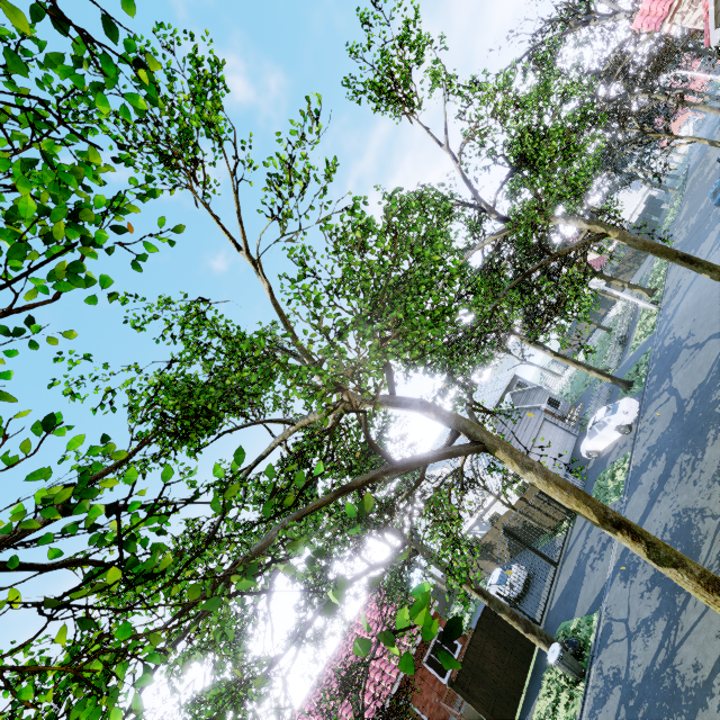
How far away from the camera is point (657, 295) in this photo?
2989 centimetres

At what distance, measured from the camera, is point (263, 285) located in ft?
30.5

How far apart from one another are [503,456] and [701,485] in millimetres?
8919

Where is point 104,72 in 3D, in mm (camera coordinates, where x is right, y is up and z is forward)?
(-1518, 1704, 2135)

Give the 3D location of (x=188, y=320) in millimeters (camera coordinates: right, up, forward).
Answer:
(-3835, 893, 8047)

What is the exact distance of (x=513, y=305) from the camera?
12539 millimetres

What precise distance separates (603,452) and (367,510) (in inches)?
932

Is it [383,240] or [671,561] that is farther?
[671,561]

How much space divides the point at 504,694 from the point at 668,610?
318 inches

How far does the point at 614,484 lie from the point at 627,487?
3.50ft

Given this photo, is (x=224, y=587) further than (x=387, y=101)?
No

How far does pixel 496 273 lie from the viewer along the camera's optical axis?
55.5ft

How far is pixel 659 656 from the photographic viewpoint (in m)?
9.30

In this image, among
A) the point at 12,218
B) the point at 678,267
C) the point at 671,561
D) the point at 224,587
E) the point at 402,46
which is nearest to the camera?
the point at 12,218

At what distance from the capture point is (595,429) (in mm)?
20438

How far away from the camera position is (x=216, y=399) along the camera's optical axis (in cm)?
796

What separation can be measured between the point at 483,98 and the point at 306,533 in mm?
14763

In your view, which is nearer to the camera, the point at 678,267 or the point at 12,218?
the point at 12,218

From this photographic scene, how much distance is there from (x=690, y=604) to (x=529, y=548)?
940cm

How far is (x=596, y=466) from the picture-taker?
20750 millimetres

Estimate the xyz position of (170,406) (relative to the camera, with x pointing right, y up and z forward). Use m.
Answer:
(-3.78, -0.93, 7.18)

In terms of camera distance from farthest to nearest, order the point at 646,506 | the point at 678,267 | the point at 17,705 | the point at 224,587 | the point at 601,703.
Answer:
the point at 678,267, the point at 646,506, the point at 601,703, the point at 17,705, the point at 224,587

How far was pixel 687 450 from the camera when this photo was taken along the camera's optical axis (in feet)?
43.6
